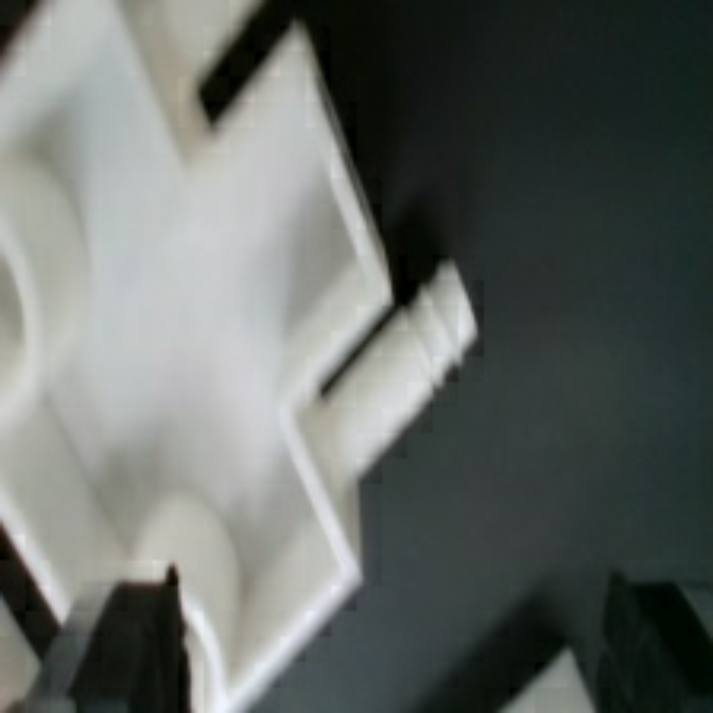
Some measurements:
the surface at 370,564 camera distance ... 0.170 m
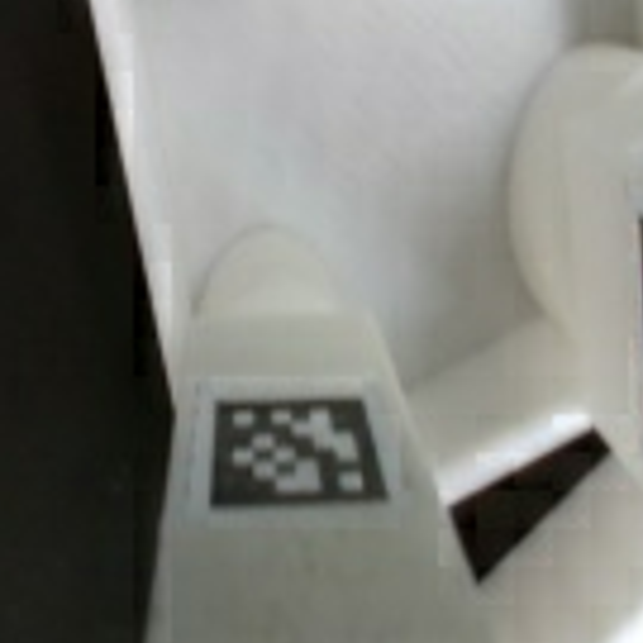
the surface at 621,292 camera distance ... 0.124 m
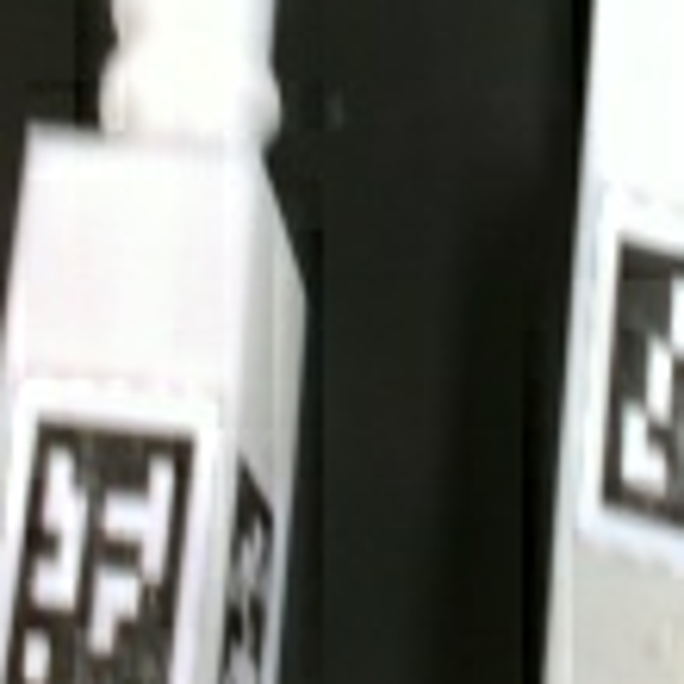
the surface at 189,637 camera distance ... 0.120 m
